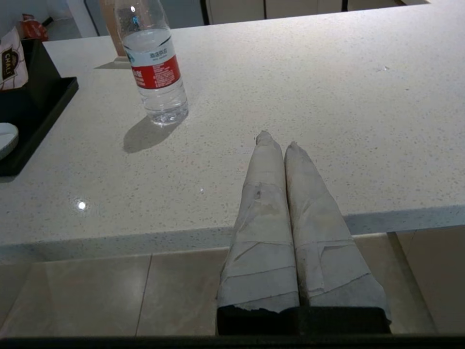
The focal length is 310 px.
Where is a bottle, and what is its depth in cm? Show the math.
Location: (155, 62)
Edges: (130, 65), (175, 53)
Size in the image = sqrt((175 - 130)**2 + (65 - 53)**2) = 47 px
True size ~ 6.0 cm
Distance = focal length * true size / size in the image = 310 * 6.0 / 47 = 39.6 cm
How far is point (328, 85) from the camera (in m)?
0.508
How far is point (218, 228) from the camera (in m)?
0.327
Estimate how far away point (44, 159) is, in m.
0.429
